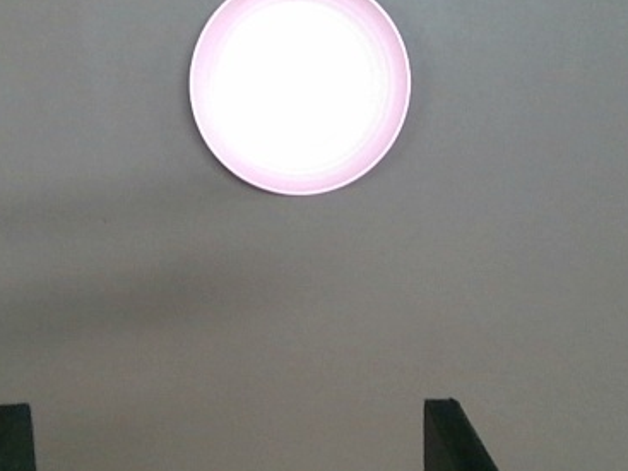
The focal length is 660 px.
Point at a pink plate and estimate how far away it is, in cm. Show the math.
Pixel: (300, 64)
Edge pixels: (190, 83), (409, 83)
Size in the image = 409 - 190 = 219 px
Actual size ≈ 19.5 cm
Distance = focal length × actual size / size in the image = 660 × 19.5 / 219 = 58.8 cm
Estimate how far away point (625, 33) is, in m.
0.614
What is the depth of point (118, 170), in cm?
61.3
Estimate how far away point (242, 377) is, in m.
0.644
